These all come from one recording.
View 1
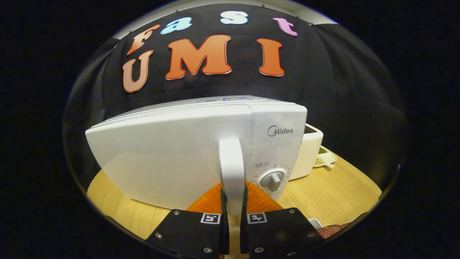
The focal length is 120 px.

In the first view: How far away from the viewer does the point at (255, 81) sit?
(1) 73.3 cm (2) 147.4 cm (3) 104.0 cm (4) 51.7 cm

(4)

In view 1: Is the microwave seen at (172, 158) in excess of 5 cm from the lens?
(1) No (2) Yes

(2)

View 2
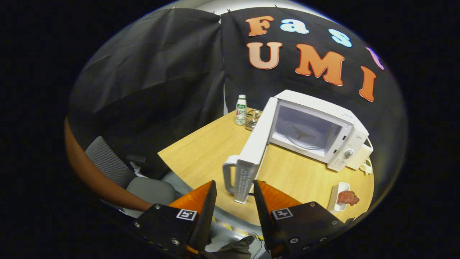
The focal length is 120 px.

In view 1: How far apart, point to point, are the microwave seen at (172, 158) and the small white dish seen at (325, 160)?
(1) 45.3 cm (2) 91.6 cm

(1)

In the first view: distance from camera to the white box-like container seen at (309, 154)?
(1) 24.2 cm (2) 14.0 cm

(1)

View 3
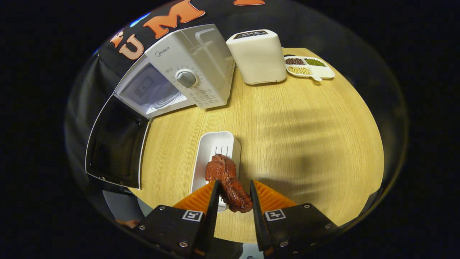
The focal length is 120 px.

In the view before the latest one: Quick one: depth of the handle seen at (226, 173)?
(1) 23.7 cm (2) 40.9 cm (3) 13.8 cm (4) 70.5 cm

(1)

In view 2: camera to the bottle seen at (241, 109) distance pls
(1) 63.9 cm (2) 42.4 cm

(1)

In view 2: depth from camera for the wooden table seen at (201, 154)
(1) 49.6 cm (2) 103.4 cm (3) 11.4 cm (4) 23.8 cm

(1)

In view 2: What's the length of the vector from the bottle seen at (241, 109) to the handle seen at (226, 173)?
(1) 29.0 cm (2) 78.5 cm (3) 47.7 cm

(3)

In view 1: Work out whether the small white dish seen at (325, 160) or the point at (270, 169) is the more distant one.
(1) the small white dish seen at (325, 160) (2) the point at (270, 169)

(1)

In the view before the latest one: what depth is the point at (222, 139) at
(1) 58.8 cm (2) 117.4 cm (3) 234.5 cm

(1)

